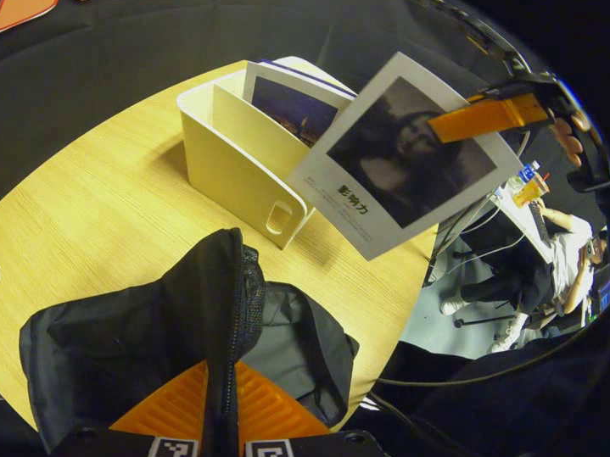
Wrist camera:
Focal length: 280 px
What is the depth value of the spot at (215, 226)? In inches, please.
Maybe 17.0 inches.

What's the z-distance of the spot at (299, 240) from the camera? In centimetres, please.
Roughly 47.2 centimetres.

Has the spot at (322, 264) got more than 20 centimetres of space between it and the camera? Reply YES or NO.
YES

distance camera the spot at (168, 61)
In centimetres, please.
About 49.6 centimetres.

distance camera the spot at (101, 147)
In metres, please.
Close to 0.437 metres.

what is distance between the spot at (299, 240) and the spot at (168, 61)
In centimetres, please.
My estimate is 58.1 centimetres.

